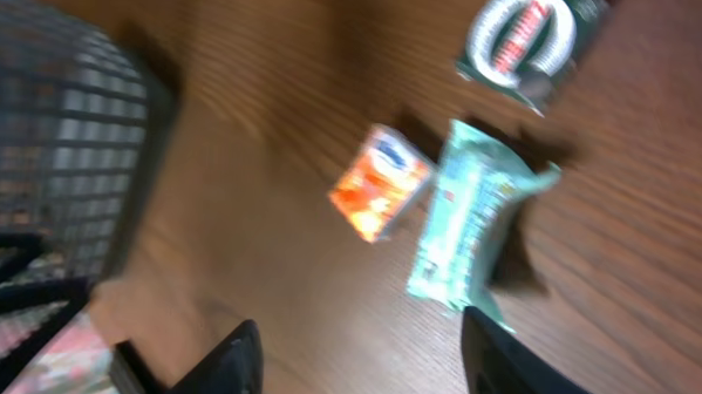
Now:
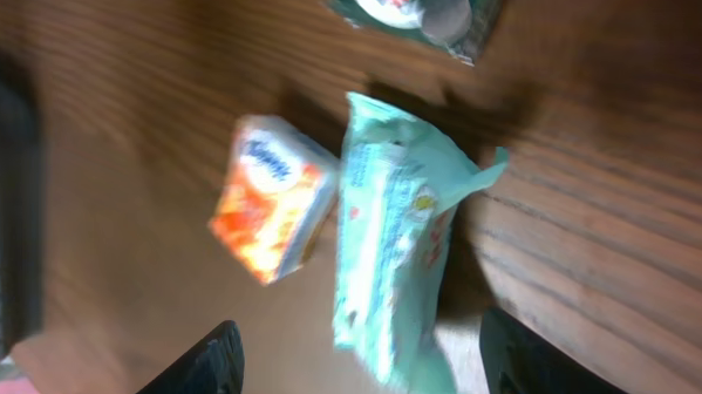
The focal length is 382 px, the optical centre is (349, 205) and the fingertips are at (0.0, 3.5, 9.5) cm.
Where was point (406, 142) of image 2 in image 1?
[494, 155]
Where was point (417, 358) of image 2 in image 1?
[479, 296]
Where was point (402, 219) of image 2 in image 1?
[488, 200]
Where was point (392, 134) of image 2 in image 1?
[483, 150]
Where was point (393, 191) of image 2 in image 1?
[484, 183]
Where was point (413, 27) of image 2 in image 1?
[511, 87]
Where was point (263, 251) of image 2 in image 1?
[369, 217]
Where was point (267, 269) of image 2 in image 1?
[369, 231]
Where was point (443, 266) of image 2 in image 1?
[500, 246]
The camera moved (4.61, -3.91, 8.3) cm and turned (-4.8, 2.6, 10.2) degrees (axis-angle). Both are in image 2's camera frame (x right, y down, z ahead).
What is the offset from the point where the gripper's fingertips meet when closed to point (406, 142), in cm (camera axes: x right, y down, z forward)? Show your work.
Match in image 1: (494, 155)
Lens distortion: small
Corrected for the turn = (494, 155) rotated by (4.8, -2.6, -10.2) degrees = (463, 100)
Parallax in x = 463 − 406 = 57 px
Pixels from centre = 463 − 349 = 114 px
Depth = (focal length × move right − pixels from centre × move ahead) ÷ parallax = (382 × 4.61 − 114 × 8.3) ÷ 57 = (1761.02 − 946.2) ÷ 57 = 814.82 ÷ 57 = 14.3 cm
Right of the camera = (x − centre x) × depth ÷ focal length = (406 − 349) × 14.3 ÷ 382 = 2.1 cm
Down from the camera = (y − centre y) × depth ÷ focal length = (142 − 205) × 14.3 ÷ 382 = -2.4 cm
From the fingertips = (right, down, depth) − fingertips = (2.1, -2.4, 14.3) − (0.0, 3.5, 9.5) = (2.1, -5.9, 4.8) cm
Between the fingers? no
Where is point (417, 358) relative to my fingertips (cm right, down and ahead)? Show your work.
Match in image 1: (479, 296)
Lens distortion: small
Corrected for the turn = (479, 296) rotated by (4.8, -2.6, -10.2) degrees = (469, 240)
Parallax in y = 240 − 358 = -118 px
Pixels from centre = 240 − 205 = 35 px
Depth = (focal length × move down − pixels from centre × move ahead) ÷ parallax = (382 × (-3.91) − 35 × 8.3) ÷ (-118) = (-1493.62 − 290.5) ÷ (-118) = -1784.12 ÷ (-118) = 15.1 cm
Right of the camera = (x − centre x) × depth ÷ focal length = (417 − 349) × 15.1 ÷ 382 = 2.7 cm
Down from the camera = (y − centre y) × depth ÷ focal length = (358 − 205) × 15.1 ÷ 382 = 6.0 cm
From the fingertips = (right, down, depth) − fingertips = (2.7, 6.0, 15.1) − (0.0, 3.5, 9.5) = (2.7, 2.5, 5.6) cm
Between the fingers? no
